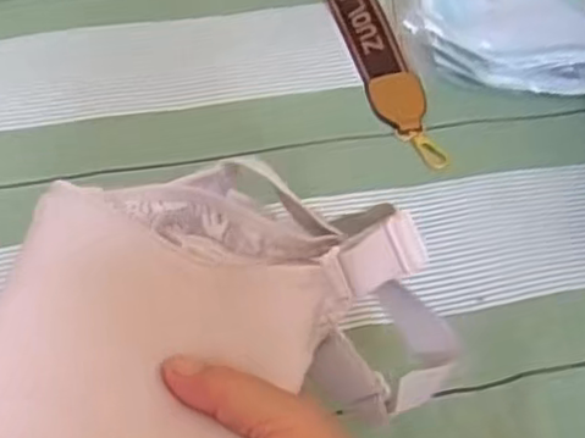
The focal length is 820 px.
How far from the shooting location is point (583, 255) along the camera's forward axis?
58.0 centimetres

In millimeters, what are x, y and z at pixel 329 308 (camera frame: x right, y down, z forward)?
(15, 39, 361)

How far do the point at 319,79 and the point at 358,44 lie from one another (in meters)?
0.043

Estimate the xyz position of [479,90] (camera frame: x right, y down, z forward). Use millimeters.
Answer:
(143, -98, 675)

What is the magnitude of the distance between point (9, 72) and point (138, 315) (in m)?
0.402

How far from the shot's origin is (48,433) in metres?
0.279

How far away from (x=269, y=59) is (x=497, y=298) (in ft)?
0.920

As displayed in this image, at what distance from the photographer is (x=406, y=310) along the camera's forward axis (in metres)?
0.395

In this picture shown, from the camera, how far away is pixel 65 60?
2.199 ft

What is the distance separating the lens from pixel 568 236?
59.3 centimetres

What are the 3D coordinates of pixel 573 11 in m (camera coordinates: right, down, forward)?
(0.227, -0.168, 0.725)

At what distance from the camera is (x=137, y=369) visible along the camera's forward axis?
0.311m

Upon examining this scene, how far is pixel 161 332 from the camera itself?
32.3cm

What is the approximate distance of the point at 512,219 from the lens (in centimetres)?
60.4

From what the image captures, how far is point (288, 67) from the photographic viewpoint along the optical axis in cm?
69.3
